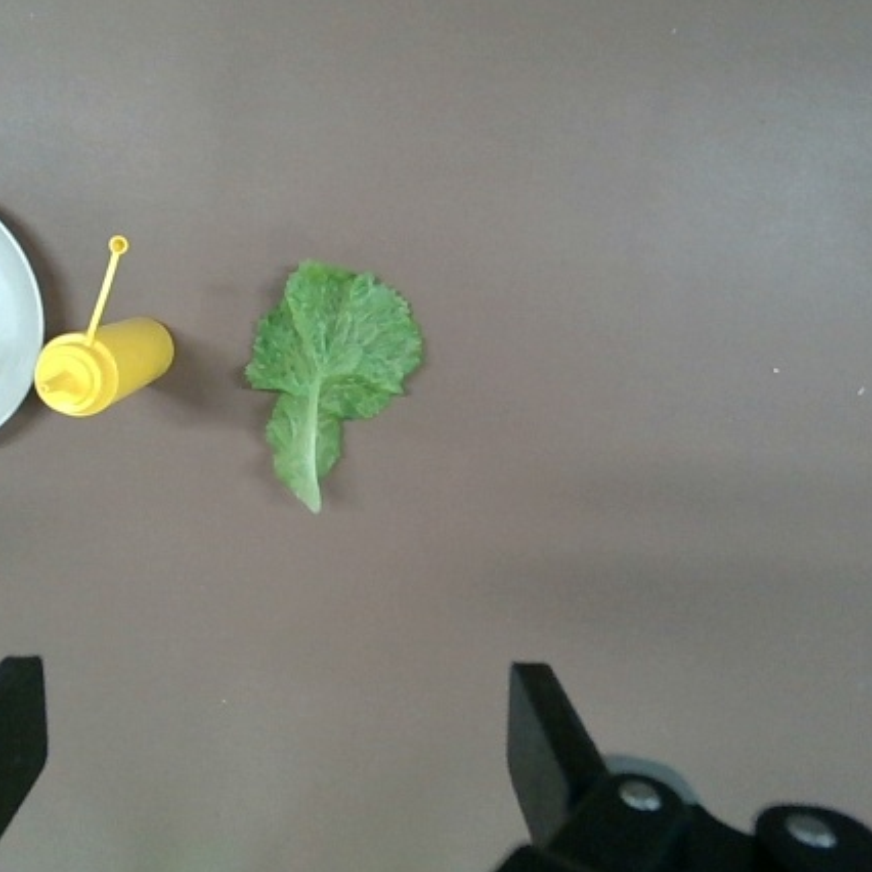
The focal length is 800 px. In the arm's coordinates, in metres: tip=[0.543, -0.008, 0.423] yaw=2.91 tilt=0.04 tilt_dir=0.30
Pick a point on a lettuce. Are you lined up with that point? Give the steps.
Lettuce: pixel (332, 359)
Where the gripper would land: (336, 398)
Gap right in the image ≈ -0.003 m
Gap up in the image ≈ 0.028 m
Image right, in the arm's axes = (cos(yaw), sin(yaw)) = (cos(2.91), sin(2.91)) = (-0.973, 0.230)
Image up, in the arm's axes = (-sin(yaw), cos(yaw)) = (-0.230, -0.973)
Move = gap right × image right + gap up × image up = -0.003 × (-0.973, 0.230) + 0.028 × (-0.230, -0.973) = (-0.004, -0.028) m
Target = tip + move = (0.543, -0.008) + (-0.004, -0.028) = (0.539, -0.036) m
Length of the move = √((-0.004)² + (-0.028)²) = 0.028 m
Lined up (within 0.02 m)? 0.028 ≥ 0.02, so no
